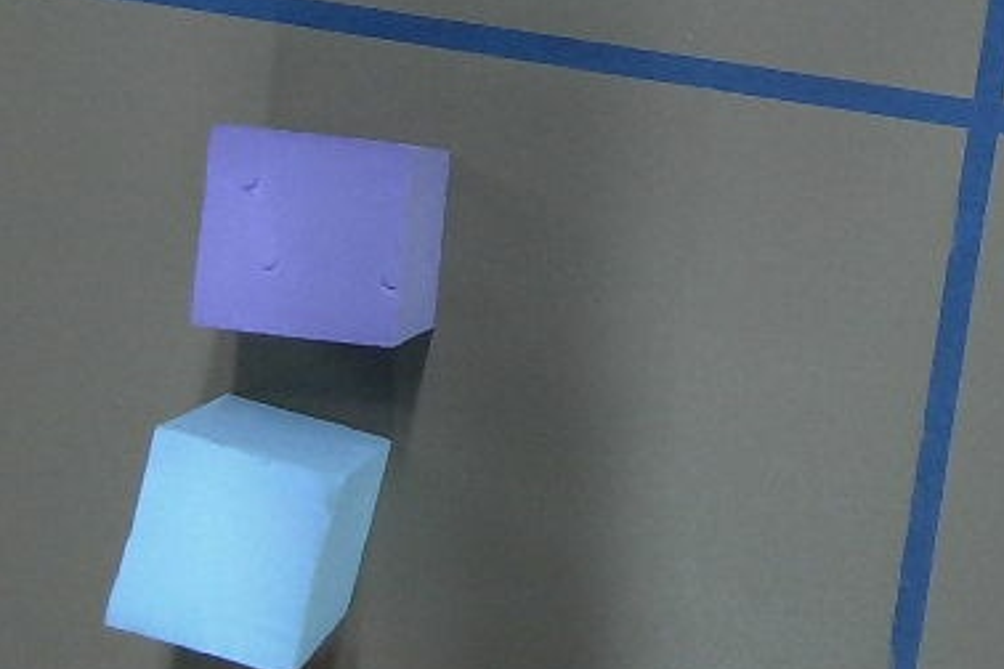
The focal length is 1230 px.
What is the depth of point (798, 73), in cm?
41.8
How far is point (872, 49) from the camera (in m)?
0.417
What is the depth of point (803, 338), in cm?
41.7
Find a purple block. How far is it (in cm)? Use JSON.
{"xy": [322, 226], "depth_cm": 36.4}
